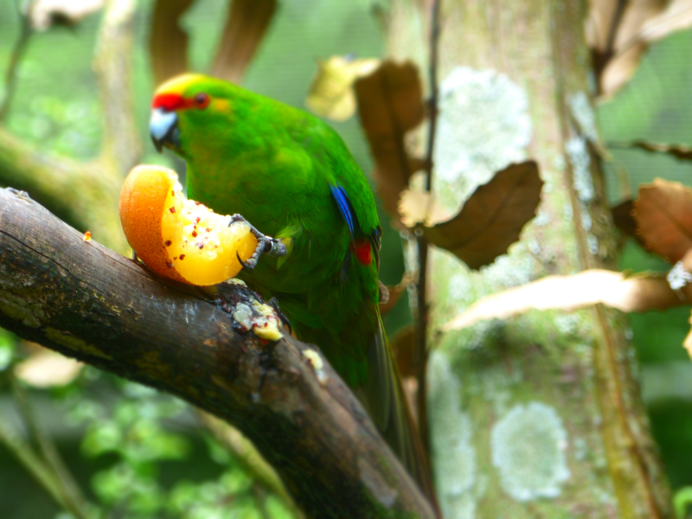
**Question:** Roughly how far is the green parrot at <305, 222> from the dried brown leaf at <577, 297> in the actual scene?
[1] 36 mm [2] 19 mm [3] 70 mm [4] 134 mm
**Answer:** 4

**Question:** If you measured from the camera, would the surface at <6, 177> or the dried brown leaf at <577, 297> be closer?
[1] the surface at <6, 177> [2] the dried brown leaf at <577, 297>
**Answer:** 2

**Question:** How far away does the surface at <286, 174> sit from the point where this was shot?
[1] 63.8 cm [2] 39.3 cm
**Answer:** 2

